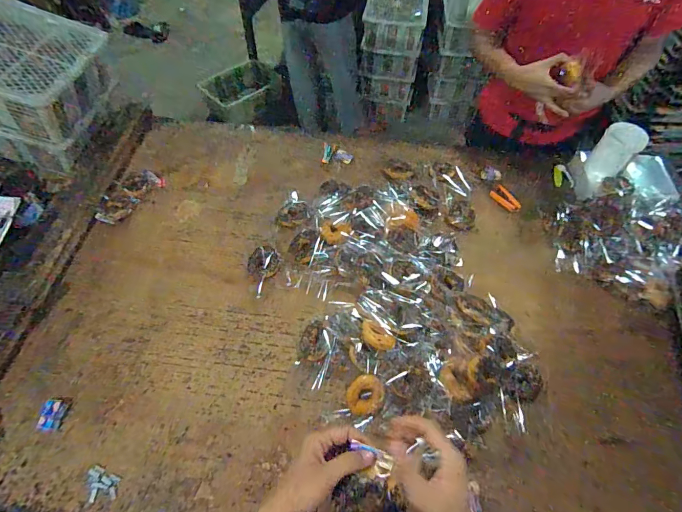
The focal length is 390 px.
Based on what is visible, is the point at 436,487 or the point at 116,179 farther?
the point at 116,179

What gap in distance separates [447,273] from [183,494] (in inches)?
29.19

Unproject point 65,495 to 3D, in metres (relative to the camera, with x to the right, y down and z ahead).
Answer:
(-0.546, 0.475, 0.770)

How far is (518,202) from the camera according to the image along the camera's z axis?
1139 mm

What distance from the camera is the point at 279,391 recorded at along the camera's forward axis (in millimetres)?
864

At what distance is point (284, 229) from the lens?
3.558 ft

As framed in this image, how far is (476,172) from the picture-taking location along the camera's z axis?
120.8cm

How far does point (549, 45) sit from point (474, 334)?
83.2 cm

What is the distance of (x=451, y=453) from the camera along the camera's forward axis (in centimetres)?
42.4

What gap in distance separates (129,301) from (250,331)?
317 mm

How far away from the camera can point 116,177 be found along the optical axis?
1.13m

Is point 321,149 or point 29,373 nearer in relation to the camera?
point 29,373

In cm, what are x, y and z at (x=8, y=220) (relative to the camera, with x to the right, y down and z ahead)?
(-79.4, -8.5, 92.9)

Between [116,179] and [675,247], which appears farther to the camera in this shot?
[116,179]

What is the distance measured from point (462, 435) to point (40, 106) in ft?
4.11

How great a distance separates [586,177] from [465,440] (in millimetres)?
836

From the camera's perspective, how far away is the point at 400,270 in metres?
0.97

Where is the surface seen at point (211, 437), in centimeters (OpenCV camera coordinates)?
(-27.3, 38.1, 81.7)

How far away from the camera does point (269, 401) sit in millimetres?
852

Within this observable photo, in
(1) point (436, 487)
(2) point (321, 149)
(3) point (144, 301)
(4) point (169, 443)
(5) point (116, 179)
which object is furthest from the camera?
(2) point (321, 149)

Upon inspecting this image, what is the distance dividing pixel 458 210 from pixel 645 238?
1.544 ft

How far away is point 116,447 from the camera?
2.658ft

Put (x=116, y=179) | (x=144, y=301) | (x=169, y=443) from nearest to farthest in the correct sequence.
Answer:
(x=169, y=443)
(x=144, y=301)
(x=116, y=179)
